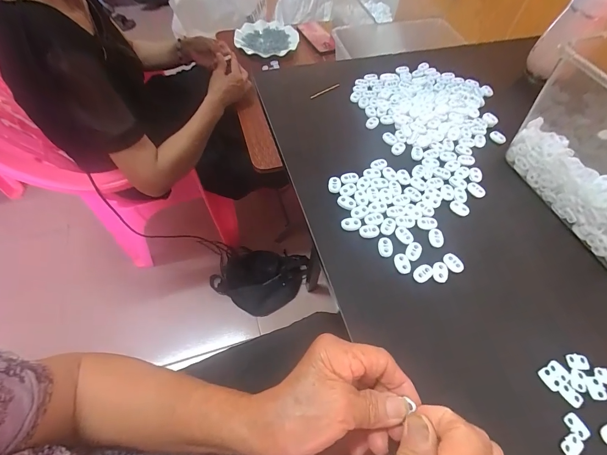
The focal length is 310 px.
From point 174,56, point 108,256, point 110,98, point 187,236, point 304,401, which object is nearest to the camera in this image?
point 304,401

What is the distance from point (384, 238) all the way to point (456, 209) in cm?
10.5

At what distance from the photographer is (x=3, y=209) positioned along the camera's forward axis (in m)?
1.319

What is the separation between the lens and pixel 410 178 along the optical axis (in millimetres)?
390

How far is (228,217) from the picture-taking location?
0.996 meters

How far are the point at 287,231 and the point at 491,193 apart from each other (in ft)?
2.511

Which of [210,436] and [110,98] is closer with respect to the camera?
[210,436]

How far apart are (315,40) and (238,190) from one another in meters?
0.558

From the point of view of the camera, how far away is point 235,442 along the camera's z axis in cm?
21.0

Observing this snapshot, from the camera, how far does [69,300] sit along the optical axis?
1.407 metres

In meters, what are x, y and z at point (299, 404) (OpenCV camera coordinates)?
(-0.003, 0.114, 0.199)

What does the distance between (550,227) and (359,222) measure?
234 mm

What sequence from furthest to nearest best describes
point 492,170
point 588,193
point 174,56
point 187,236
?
point 187,236 → point 174,56 → point 492,170 → point 588,193

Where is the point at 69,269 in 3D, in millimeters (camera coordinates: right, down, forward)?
(-1040, 186, 1376)

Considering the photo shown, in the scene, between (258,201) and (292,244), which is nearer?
(258,201)

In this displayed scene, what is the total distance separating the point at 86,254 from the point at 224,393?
4.688 feet

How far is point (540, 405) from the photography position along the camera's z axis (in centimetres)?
27.0

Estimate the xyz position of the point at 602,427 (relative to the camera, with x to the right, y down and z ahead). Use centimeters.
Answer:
(25.2, 16.9, 26.2)

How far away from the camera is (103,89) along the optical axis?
55.4cm

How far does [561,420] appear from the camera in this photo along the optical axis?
264 mm

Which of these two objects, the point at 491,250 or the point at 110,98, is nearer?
the point at 491,250

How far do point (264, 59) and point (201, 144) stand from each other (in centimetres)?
42.6

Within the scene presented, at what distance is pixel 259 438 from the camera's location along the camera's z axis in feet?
0.665
